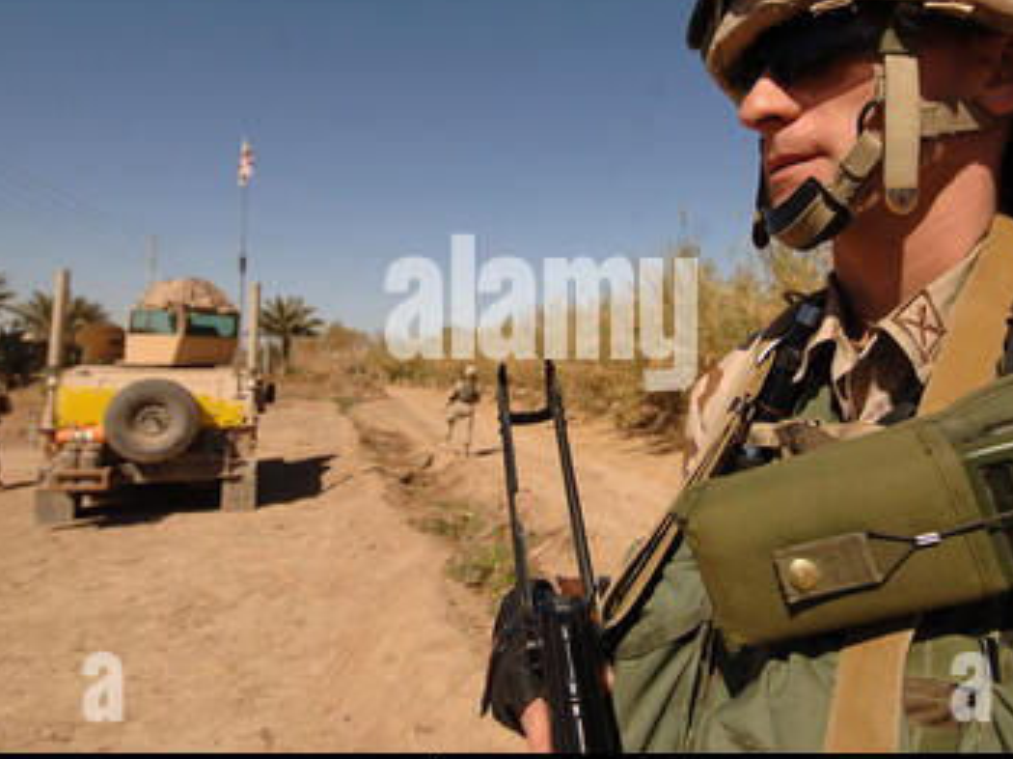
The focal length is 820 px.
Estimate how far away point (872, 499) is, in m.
0.419
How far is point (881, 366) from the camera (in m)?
0.608
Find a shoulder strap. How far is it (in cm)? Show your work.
Location: (947, 383)
Opposite edges: (849, 748), (1011, 221)
Span in the image = sqrt((1011 - 849)^2 + (748 - 221)^2) = 551 px
Real span ≈ 32.9 cm
Distance = focal length * real span / span in the image = 820 * 32.9 / 551 = 49.0 cm
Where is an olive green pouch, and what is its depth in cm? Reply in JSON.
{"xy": [872, 520], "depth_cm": 41.8}
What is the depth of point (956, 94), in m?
0.553
